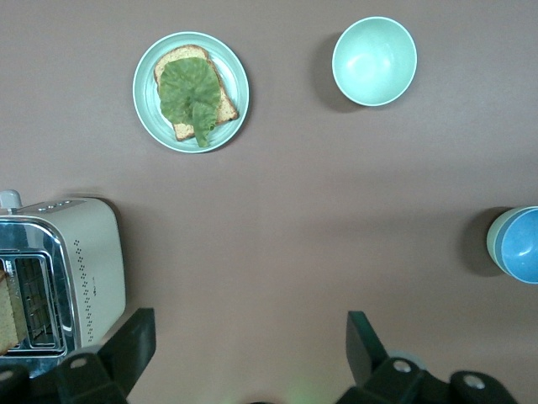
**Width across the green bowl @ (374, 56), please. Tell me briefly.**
The width across the green bowl @ (374, 56) works out to 13.5 cm.

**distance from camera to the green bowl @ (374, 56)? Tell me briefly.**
The depth of the green bowl @ (374, 56) is 55.5 cm.

